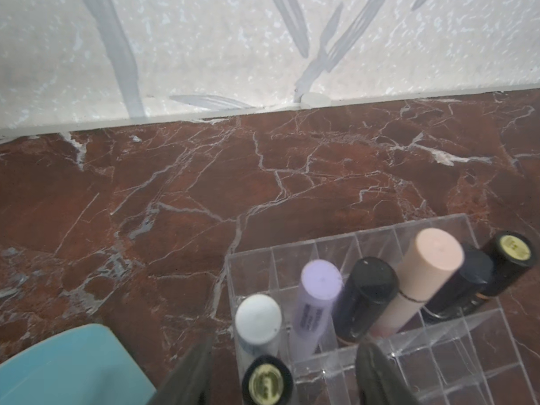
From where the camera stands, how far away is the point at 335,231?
255 mm

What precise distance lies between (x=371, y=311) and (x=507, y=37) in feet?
1.535

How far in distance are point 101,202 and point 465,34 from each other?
1.534 ft

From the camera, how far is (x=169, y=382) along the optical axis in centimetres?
7.9

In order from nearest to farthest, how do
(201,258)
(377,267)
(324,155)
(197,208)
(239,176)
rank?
(377,267), (201,258), (197,208), (239,176), (324,155)

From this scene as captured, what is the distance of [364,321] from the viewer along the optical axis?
136 mm

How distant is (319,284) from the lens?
0.394 feet

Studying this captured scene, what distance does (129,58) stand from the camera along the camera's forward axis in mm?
318

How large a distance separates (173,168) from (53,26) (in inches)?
6.64

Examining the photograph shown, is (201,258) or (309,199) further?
(309,199)

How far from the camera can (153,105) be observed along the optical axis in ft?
1.182

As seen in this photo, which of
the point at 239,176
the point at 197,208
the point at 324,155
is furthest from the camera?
the point at 324,155

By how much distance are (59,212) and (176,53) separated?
0.617 ft

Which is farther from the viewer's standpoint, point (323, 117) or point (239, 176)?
point (323, 117)

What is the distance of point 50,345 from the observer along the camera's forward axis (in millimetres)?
186

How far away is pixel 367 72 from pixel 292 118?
13.1cm

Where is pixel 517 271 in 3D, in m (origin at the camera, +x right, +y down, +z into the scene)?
(0.115, 0.030, 0.134)

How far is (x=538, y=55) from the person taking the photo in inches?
16.66

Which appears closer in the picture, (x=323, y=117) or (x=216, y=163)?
(x=216, y=163)

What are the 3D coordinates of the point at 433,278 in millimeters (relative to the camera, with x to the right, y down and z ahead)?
(68, 29, 122)

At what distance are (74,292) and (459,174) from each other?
355 mm

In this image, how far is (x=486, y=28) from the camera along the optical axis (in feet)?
1.227

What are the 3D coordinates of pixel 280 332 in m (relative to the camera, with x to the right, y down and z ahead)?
(0.005, 0.049, 0.123)
